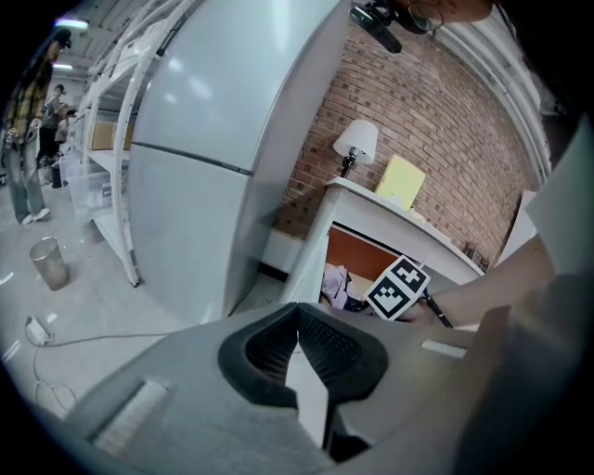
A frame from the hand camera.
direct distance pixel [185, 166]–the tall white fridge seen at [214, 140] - 0.100 m.
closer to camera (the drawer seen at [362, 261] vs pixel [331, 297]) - Pixel [331, 297].
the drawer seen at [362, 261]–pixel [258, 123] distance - 0.428 m.
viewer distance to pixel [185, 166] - 0.258 m.
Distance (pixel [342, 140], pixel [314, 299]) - 0.683 m.
